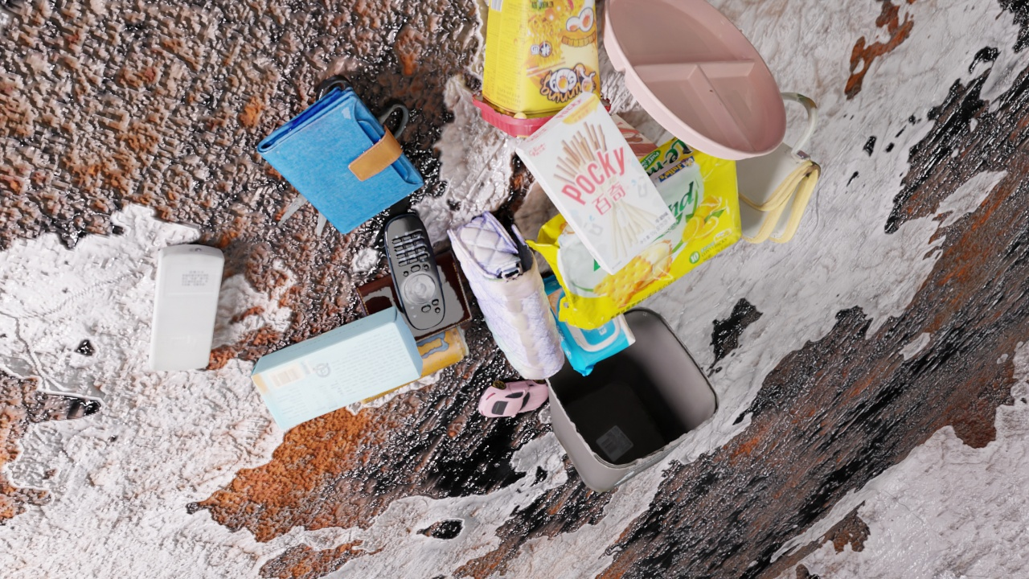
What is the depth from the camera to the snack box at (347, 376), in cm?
82.6
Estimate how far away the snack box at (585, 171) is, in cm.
69.4
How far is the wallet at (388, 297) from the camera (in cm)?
86.6
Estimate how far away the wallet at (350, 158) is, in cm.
70.3
